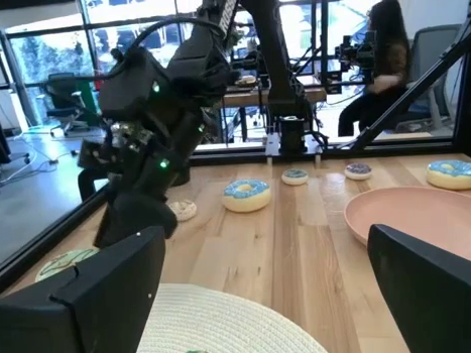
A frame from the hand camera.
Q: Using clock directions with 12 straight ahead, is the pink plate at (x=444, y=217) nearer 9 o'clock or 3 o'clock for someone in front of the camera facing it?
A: 9 o'clock
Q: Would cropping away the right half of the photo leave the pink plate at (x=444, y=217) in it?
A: no
